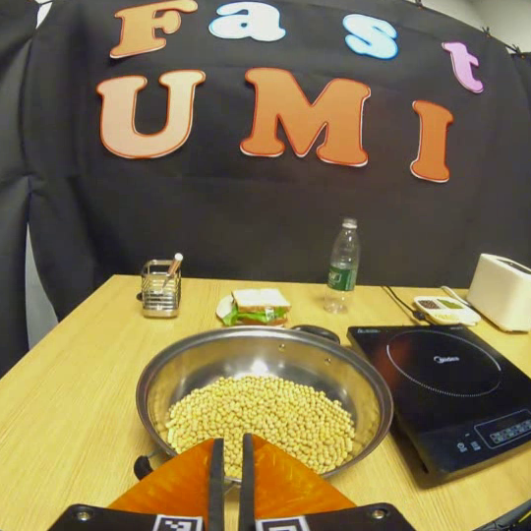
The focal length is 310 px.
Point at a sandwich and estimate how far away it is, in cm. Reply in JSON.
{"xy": [257, 307], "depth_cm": 58.1}
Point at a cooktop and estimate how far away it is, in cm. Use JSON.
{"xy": [476, 408], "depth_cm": 26.7}
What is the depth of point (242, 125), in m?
0.734
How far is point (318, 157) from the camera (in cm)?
74.6
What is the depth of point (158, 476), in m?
0.103
